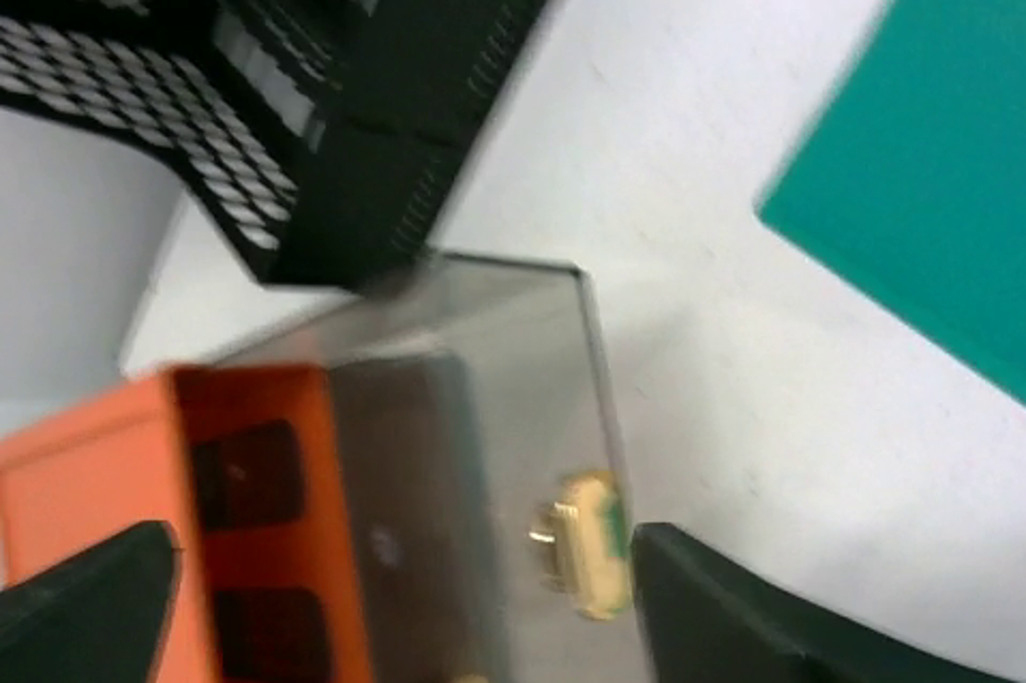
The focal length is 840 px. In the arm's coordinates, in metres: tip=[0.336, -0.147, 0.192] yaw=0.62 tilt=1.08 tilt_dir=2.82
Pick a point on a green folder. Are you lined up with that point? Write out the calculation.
Green folder: pixel (949, 185)
Where the gripper would land if lowered vertically: (842, 460)
Error right in the image ≈ 0.030 m
Error up in the image ≈ 0.084 m
Image right, in the arm's axes = (cos(yaw), sin(yaw)) = (cos(0.62), sin(0.62)) = (0.814, 0.581)
Image up, in the arm's axes = (-sin(yaw), cos(yaw)) = (-0.581, 0.814)
Move = error right · image right + error up · image up = 0.030 · (0.814, 0.581) + 0.084 · (-0.581, 0.814) = (-0.024, 0.086) m
New position = tip + move = (0.336, -0.147) + (-0.024, 0.086) = (0.312, -0.061) m
Distance to move = √((-0.024)² + 0.086²) = 0.089 m
Lined up (within 0.02 m)? 0.089 ≥ 0.02, so no
